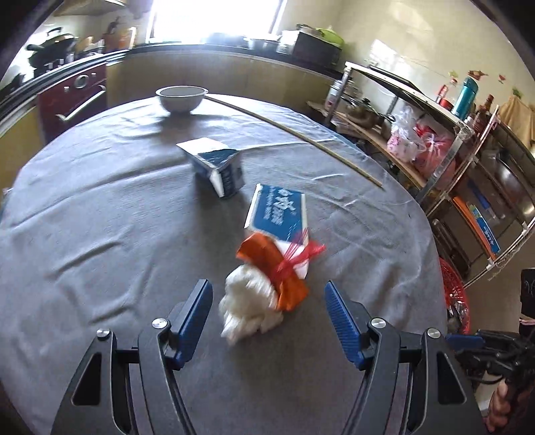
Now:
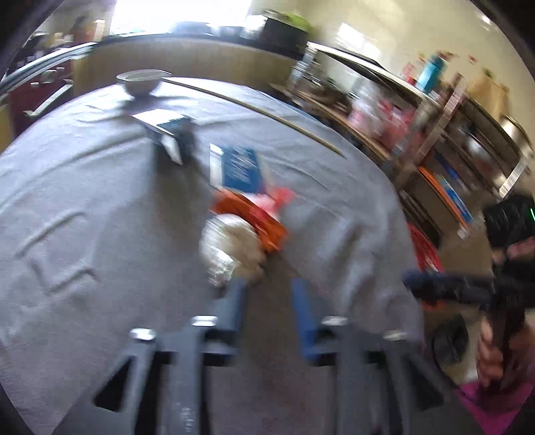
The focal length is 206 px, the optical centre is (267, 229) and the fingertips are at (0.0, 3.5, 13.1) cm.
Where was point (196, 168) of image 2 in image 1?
[241, 203]
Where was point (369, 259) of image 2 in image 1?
[403, 303]
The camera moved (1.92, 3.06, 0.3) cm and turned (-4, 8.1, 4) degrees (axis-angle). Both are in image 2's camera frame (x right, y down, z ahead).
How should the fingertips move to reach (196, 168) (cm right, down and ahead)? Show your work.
Same point in image 1: (241, 203)
Lens distortion: too large to triangulate
Estimated depth ≈ 23.7 cm
Right of the camera ≈ -8.8 cm
Down from the camera ≈ -7.7 cm
From the fingertips = (right, down, depth) - fingertips = (-8.8, -7.7, 23.7) - (0.0, 3.5, 13.1) = (-8.8, -11.2, 10.6) cm
If I closed now, would that point be between the fingertips? no
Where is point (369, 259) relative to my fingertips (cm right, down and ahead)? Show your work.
Same point in image 1: (403, 303)
Lens distortion: too large to triangulate
Estimated depth ≈ 23.7 cm
Right of the camera ≈ 13.1 cm
Down from the camera ≈ 3.8 cm
From the fingertips = (right, down, depth) - fingertips = (13.1, 3.8, 23.7) - (0.0, 3.5, 13.1) = (13.1, 0.3, 10.6) cm
If I closed now, would that point be between the fingertips? no
